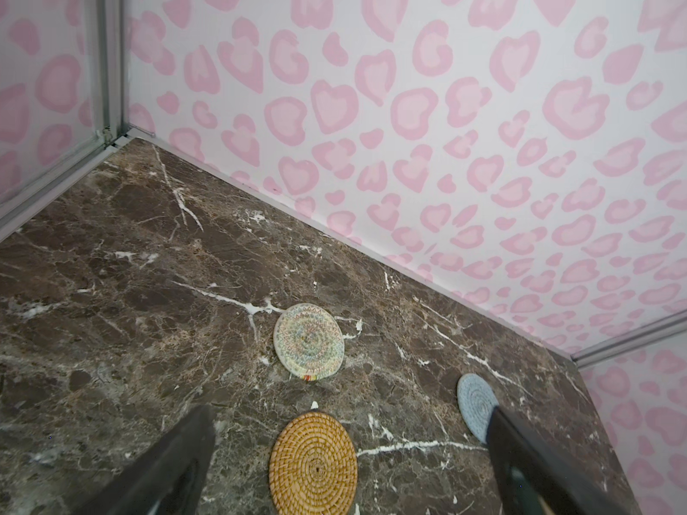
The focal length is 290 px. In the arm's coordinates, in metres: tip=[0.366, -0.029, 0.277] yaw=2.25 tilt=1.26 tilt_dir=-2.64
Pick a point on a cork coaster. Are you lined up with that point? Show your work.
Cork coaster: pixel (314, 467)
Spot straight below the gripper: (197, 503)
Gap right in the image ~ 0.111 m
Gap up in the image ~ 0.034 m
Image right, in the arm's axes = (cos(yaw), sin(yaw)) = (cos(2.25), sin(2.25)) = (-0.628, 0.778)
Image up, in the arm's axes = (-sin(yaw), cos(yaw)) = (-0.778, -0.628)
Move = gap right * image right + gap up * image up = 0.111 * (-0.628, 0.778) + 0.034 * (-0.778, -0.628) = (-0.096, 0.065) m
Goal = tip + move = (0.366, -0.029) + (-0.096, 0.065) = (0.270, 0.036) m
Distance to move = sqrt((-0.096)**2 + 0.065**2) = 0.116 m
Lined up (within 0.02 m)? 0.116 >= 0.02, so no
